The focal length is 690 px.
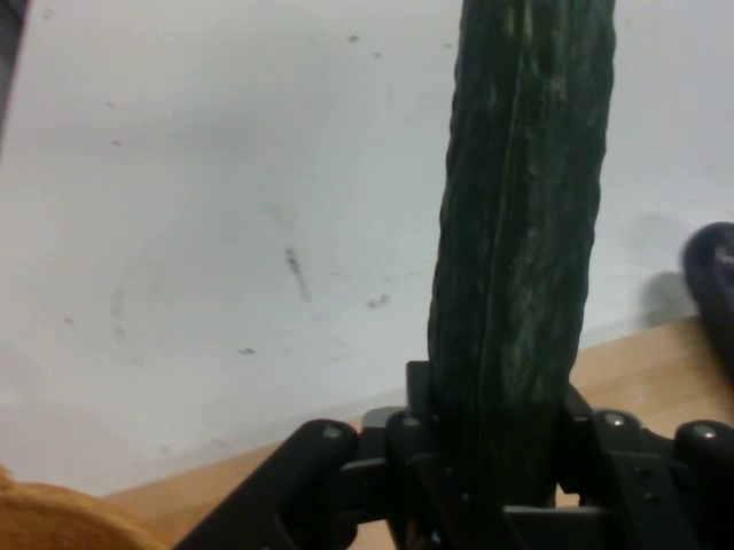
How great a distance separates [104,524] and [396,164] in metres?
0.280

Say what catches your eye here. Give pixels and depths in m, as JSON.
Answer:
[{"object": "cucumber", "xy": [523, 228], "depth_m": 0.132}, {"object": "white table", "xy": [207, 228], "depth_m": 0.466}]

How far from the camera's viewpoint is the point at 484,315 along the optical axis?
0.448 feet

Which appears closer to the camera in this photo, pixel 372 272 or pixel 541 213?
pixel 541 213

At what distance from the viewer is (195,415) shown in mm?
423

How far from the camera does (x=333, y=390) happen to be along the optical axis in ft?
1.381

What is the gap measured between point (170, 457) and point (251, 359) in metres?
0.074

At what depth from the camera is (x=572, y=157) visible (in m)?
0.131

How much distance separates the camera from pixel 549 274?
134mm

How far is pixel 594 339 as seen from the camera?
41.4 centimetres

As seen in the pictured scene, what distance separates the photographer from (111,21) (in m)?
0.533

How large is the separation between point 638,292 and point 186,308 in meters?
0.282

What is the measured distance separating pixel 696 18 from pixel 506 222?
44.2cm

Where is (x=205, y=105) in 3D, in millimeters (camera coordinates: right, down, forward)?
(-116, -121, 499)

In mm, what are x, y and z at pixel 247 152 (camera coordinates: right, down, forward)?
(-84, -85, 483)

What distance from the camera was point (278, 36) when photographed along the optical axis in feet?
1.691

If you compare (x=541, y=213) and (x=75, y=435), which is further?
(x=75, y=435)
